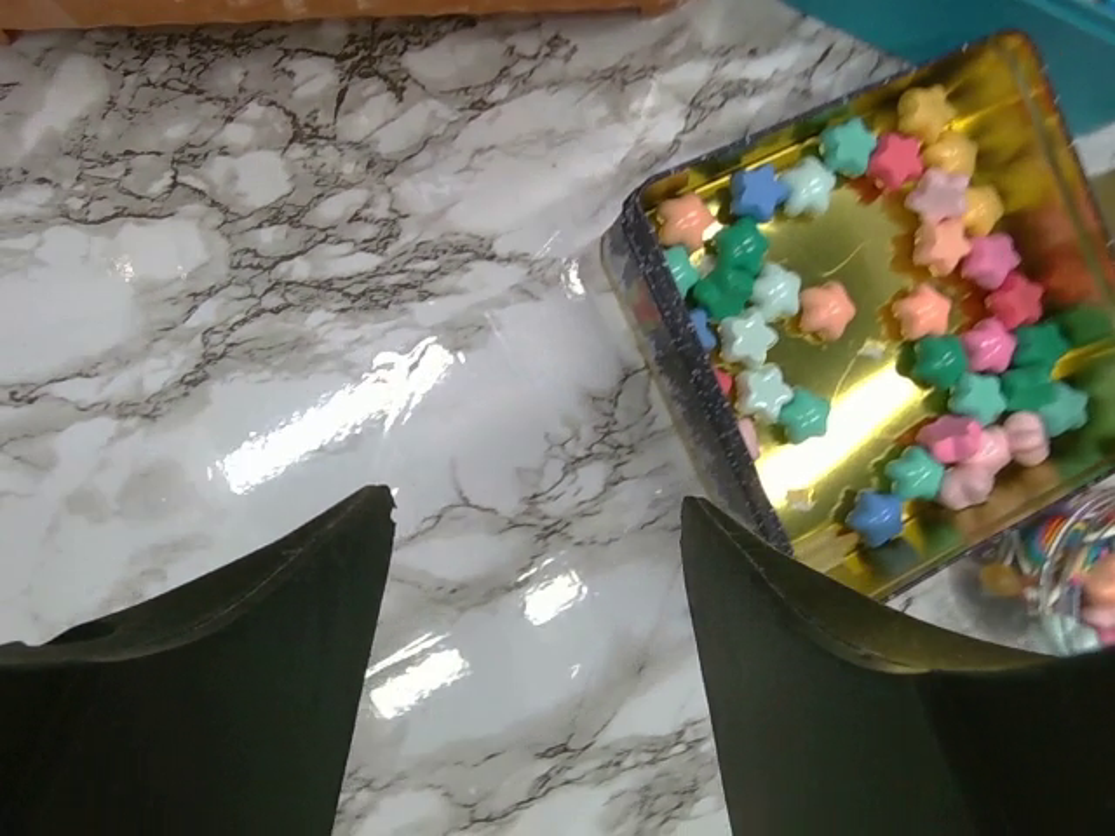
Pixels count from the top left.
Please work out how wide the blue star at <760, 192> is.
0.022 meters
